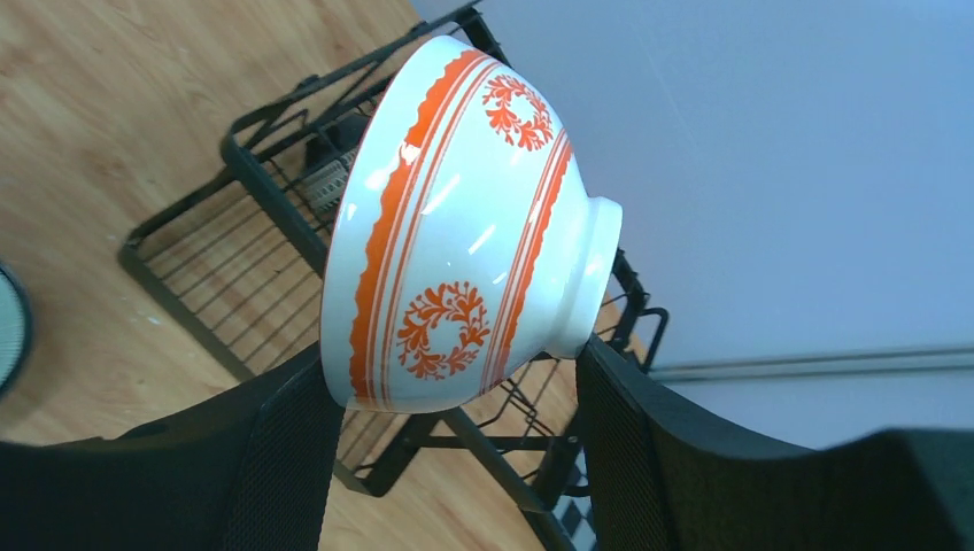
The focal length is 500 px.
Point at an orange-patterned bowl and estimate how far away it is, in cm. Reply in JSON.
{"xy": [474, 241], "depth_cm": 10.6}
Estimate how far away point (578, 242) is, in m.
0.123
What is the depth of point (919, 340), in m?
0.641
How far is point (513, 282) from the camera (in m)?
0.112
